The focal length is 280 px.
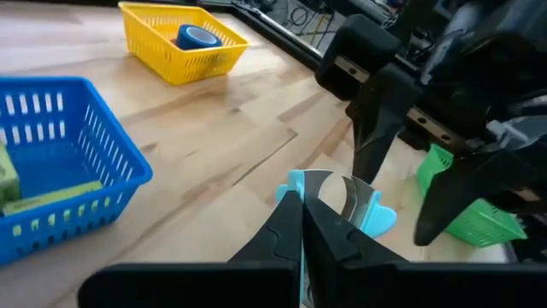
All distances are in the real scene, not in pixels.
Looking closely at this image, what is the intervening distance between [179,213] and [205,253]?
4.5 cm

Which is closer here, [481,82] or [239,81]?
[481,82]

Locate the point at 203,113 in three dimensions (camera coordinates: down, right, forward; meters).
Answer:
(-0.058, -0.096, 0.370)

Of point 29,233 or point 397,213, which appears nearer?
point 29,233

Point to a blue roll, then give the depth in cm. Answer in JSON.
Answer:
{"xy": [197, 38], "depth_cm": 39.5}

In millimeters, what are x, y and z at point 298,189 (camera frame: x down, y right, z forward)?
(13, 9, 113)

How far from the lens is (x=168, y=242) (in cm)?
22.4

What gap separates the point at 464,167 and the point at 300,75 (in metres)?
0.478

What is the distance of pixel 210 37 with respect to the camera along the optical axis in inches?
16.58

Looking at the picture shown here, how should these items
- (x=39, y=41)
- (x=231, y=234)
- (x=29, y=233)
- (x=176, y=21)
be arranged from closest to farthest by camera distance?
(x=29, y=233) → (x=231, y=234) → (x=39, y=41) → (x=176, y=21)

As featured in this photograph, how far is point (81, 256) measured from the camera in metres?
0.190

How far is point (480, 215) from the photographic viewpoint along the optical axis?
1.285 feet

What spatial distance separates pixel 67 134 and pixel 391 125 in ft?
0.870

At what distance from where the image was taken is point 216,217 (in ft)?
0.855

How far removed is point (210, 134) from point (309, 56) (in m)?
0.438

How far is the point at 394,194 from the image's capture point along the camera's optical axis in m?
0.429

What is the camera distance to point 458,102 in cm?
18.5

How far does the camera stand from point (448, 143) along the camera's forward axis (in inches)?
7.47
